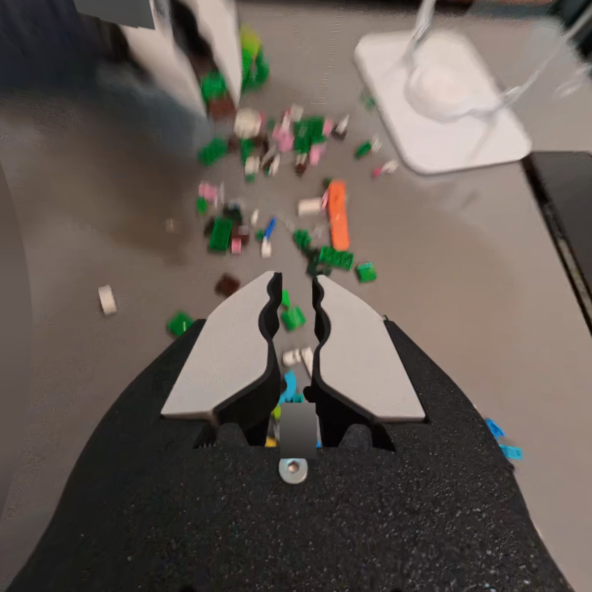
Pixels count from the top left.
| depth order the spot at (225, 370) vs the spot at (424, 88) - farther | The spot at (424, 88). |
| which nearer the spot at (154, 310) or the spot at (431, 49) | The spot at (154, 310). |
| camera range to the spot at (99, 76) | 0.274 meters. |
